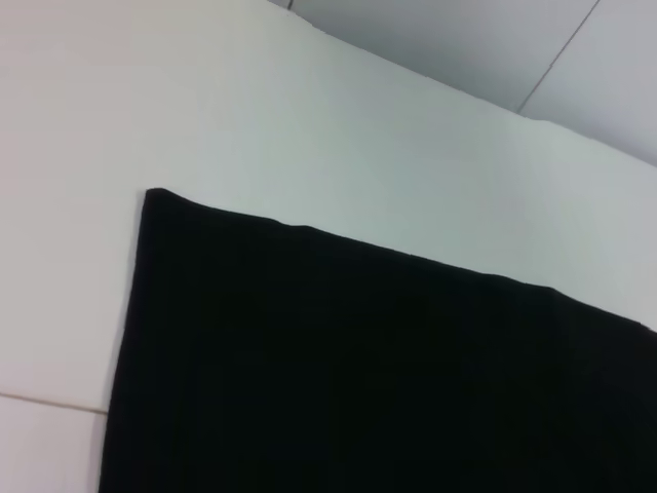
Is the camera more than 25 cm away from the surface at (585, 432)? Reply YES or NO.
YES

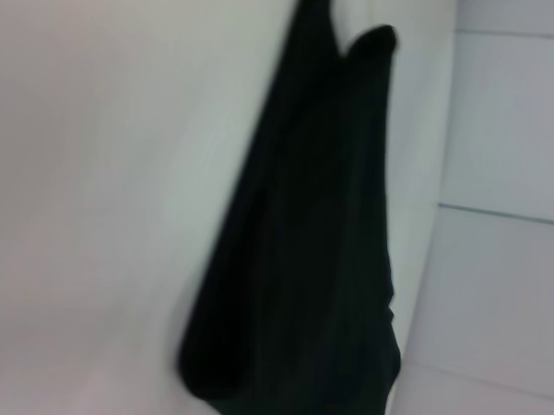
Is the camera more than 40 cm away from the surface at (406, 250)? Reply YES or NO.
YES

